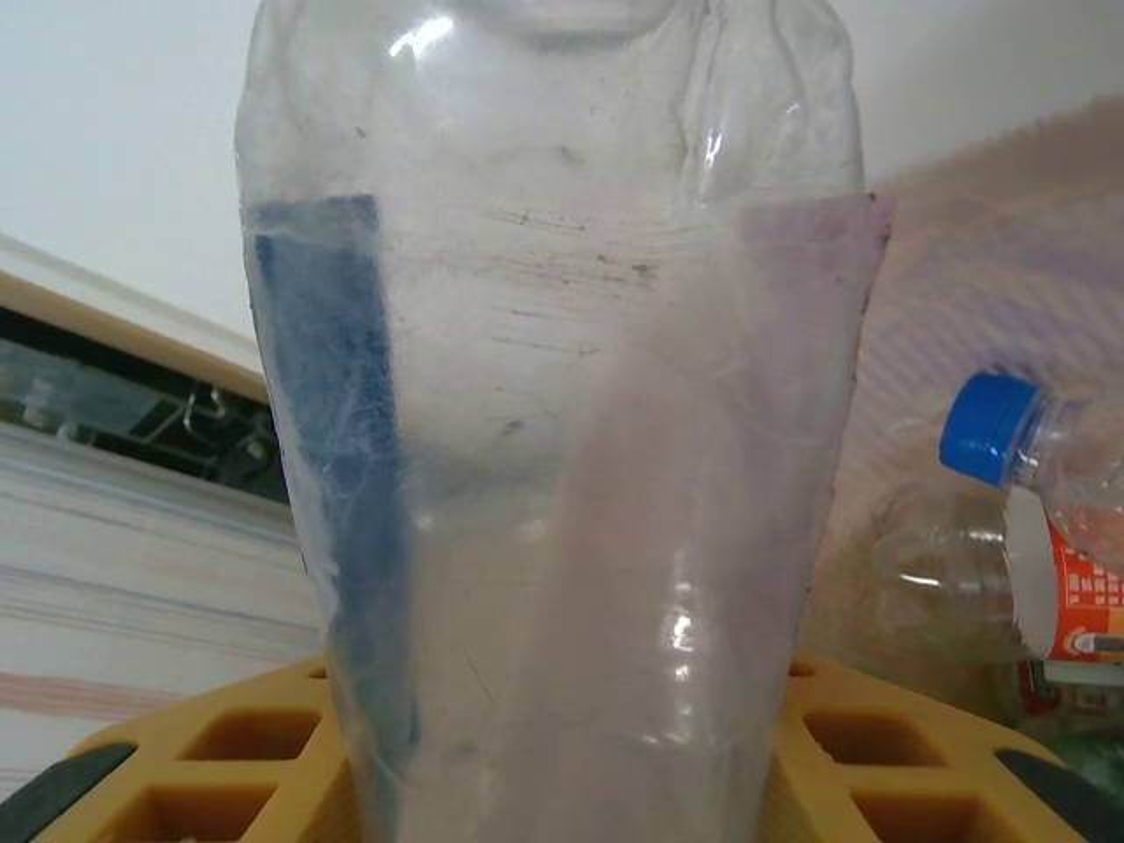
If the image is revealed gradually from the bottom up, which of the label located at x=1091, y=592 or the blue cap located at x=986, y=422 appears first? The label.
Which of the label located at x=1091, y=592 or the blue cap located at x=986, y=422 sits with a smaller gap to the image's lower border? The label.
